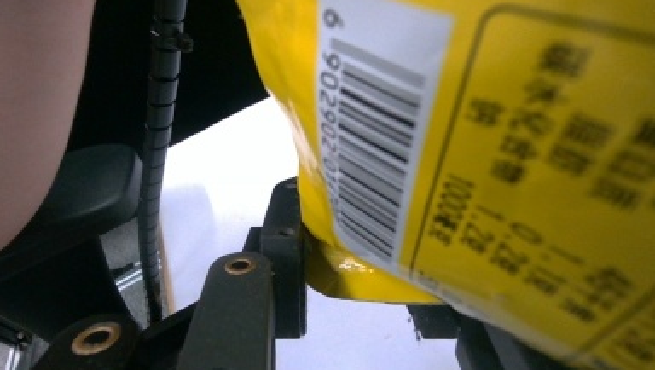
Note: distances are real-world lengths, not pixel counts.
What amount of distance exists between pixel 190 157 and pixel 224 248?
0.127m

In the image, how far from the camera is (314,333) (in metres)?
0.202

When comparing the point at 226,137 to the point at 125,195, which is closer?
the point at 125,195

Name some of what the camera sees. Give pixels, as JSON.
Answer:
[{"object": "snack bag", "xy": [505, 130]}]

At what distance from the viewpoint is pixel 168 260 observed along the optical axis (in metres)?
0.270

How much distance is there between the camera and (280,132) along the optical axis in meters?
0.338

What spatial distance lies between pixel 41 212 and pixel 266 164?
0.157 metres

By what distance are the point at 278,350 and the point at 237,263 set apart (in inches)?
5.82

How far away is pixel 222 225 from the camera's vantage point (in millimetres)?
277

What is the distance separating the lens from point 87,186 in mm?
237

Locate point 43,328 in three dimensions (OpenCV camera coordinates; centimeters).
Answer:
(-20.5, 10.4, 26.0)

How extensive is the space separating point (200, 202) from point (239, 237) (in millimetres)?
61

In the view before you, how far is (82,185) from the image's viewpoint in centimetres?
23.8

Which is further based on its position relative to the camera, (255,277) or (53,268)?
(53,268)

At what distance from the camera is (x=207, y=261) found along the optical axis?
0.842 ft

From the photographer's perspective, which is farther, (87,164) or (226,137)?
(226,137)

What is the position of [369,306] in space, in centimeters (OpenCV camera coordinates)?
(2.3, 6.7, 20.4)

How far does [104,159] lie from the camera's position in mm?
257
